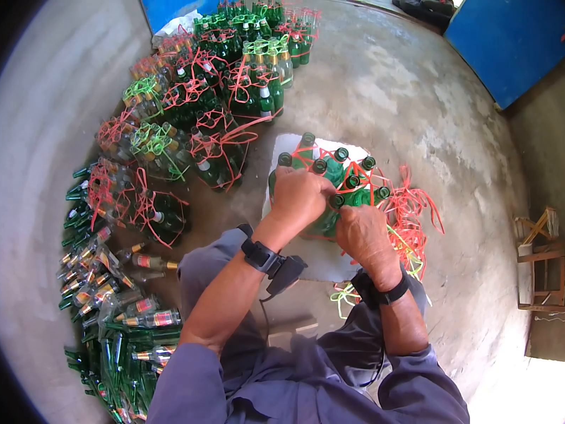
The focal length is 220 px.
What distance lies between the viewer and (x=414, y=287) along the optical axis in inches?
14.07

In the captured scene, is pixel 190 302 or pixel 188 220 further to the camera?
pixel 188 220

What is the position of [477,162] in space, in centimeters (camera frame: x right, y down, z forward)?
(131.8, -34.7, 101.1)

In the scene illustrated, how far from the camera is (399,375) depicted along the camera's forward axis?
0.235m

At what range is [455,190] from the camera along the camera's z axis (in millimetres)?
926

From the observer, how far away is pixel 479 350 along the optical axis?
723mm

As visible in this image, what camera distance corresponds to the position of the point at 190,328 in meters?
0.264

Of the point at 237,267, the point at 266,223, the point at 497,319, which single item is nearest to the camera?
the point at 237,267

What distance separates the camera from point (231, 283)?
291 millimetres

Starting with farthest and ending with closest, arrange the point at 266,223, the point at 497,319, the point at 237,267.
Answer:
the point at 497,319, the point at 266,223, the point at 237,267

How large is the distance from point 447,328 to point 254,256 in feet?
3.724

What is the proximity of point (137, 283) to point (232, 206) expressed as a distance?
1.850 feet

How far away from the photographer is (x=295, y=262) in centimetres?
31.6

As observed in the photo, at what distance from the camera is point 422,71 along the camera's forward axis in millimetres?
1140

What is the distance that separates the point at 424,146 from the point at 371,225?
1006 mm

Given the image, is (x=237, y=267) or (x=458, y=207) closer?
(x=237, y=267)

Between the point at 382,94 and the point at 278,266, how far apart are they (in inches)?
48.10

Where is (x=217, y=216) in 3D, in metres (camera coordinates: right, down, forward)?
(-0.267, 0.017, 0.868)

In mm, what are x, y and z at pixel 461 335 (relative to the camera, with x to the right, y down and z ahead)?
(961, 690, 742)

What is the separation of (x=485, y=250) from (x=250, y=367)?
53.67 inches

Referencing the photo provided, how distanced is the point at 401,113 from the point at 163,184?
1318 mm

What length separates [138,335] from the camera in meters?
0.645

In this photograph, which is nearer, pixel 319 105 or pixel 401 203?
pixel 401 203
